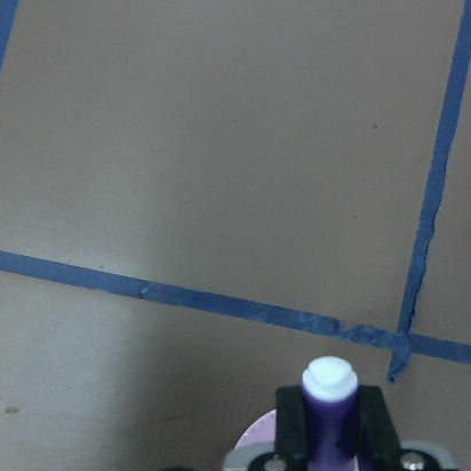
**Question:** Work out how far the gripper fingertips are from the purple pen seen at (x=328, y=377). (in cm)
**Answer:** 1.7 centimeters.

